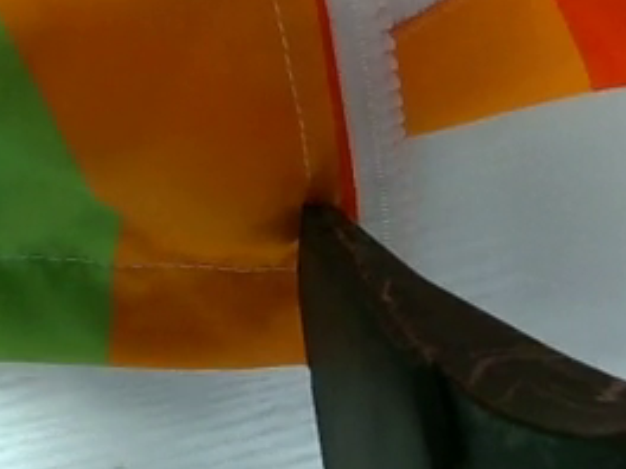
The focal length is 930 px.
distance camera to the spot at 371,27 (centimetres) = 12.4
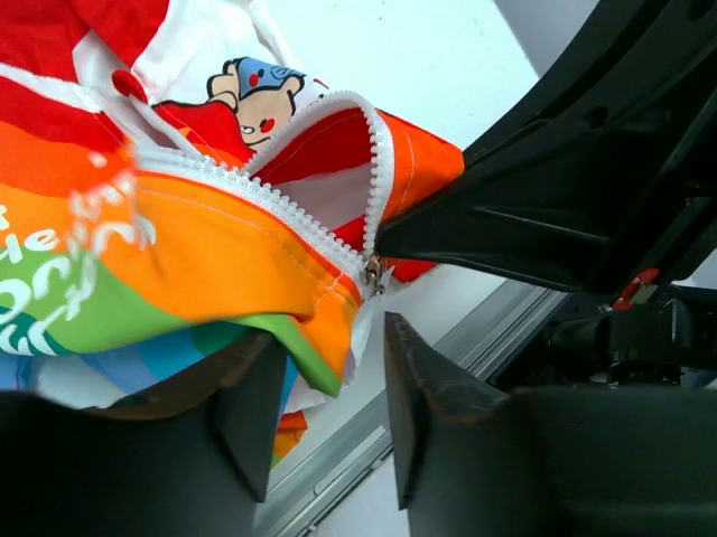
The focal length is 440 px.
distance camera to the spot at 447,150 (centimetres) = 15.5
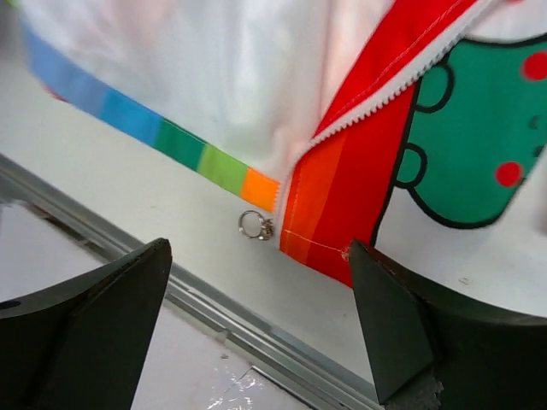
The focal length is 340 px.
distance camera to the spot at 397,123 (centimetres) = 16.6
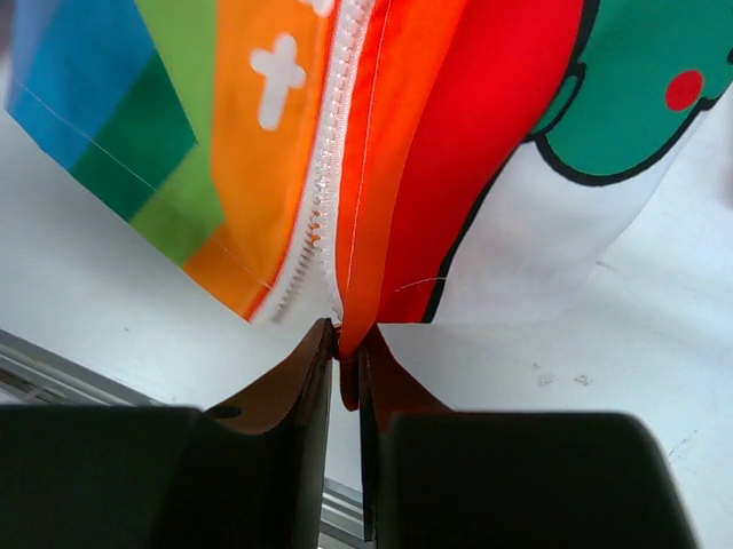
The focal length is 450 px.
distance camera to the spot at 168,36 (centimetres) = 15.7
